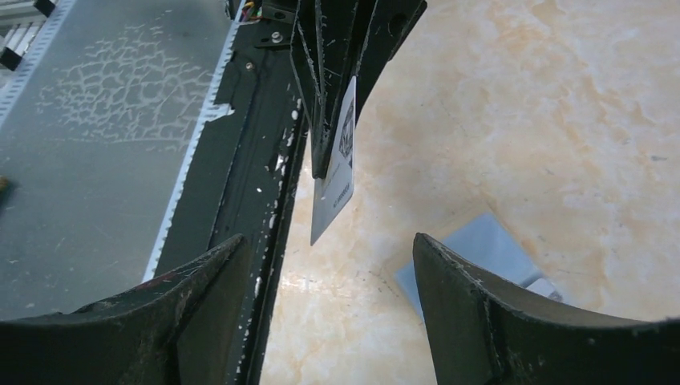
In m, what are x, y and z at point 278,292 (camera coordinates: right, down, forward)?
(-0.056, 0.088, 0.315)

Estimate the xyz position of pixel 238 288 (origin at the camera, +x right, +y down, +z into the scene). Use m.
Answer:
(-0.039, 0.035, 0.131)

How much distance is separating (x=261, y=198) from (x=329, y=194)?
0.202 m

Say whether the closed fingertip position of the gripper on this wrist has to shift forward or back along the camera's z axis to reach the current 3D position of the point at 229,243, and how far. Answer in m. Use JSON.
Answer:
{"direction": "back", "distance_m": 0.020}

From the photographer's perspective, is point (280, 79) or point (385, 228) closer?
point (385, 228)

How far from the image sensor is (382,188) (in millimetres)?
330

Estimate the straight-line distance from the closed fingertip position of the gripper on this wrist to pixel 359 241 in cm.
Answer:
16.9

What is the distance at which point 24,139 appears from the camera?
482mm

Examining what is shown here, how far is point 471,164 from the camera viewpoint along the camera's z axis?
0.318 meters

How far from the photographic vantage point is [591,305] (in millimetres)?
252

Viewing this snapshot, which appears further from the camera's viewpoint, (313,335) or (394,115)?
(394,115)

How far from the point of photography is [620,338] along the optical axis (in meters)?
0.043

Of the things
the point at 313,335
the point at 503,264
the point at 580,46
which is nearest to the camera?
the point at 503,264

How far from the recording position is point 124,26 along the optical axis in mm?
534

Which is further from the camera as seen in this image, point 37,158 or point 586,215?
point 37,158

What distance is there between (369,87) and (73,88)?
54.3 cm

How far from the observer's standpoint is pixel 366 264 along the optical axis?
0.305 m

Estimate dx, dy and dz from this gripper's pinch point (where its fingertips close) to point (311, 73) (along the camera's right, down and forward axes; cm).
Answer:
(-1.1, -8.2, 2.6)

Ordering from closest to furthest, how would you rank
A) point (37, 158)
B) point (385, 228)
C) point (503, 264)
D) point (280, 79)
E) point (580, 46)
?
1. point (503, 264)
2. point (385, 228)
3. point (580, 46)
4. point (280, 79)
5. point (37, 158)

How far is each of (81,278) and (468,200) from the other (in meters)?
0.404

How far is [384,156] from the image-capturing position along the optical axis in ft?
1.125

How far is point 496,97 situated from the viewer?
13.31 inches

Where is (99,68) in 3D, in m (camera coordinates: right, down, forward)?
(-0.356, -0.187, 0.507)

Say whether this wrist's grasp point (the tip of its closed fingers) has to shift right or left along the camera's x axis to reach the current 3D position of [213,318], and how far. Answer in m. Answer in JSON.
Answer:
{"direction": "left", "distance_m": 0.035}

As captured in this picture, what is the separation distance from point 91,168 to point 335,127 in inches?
15.92

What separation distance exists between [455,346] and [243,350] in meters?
0.251

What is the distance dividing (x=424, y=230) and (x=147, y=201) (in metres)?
0.302
